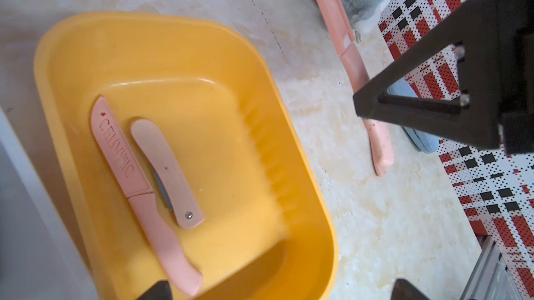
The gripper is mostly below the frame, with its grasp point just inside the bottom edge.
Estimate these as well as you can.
<question>Tell me whether the white tub at 15,243 is left or right of the end effector.</question>
<answer>The white tub at 15,243? left.</answer>
<question>Left or right of the claw is the sheathed knife at 120,158?</question>
<answer>It's left for the sheathed knife at 120,158.</answer>
<question>Does the end effector need a leftward or rightward shift to align with the shorter folded knife at 166,169?</question>
<answer>Left, judging by the image.</answer>
<question>Forward distance along the gripper's axis, fingertips to the yellow tub at 269,179? Report lengths in meters.</question>
<answer>Close to 0.155 m.</answer>
<question>Before grasping the yellow tub at 269,179, should you move the gripper right? True or false?</question>
<answer>False.</answer>
<question>Question for the scene: gripper goes 0.2 m ahead in its facing direction — is the sheathed knife at 120,158 still beyond it? True or false?</question>
<answer>False.</answer>
